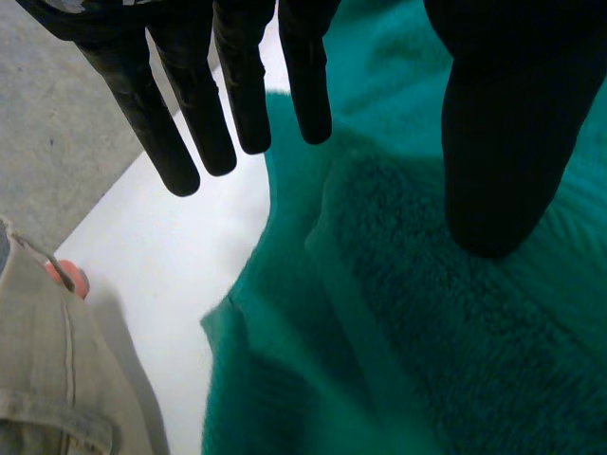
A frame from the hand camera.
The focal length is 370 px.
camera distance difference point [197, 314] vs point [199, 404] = 46 mm
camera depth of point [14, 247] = 201 mm
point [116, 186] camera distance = 569 mm
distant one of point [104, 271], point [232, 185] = Point [104, 271]
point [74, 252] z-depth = 488 mm
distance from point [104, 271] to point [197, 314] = 195 mm
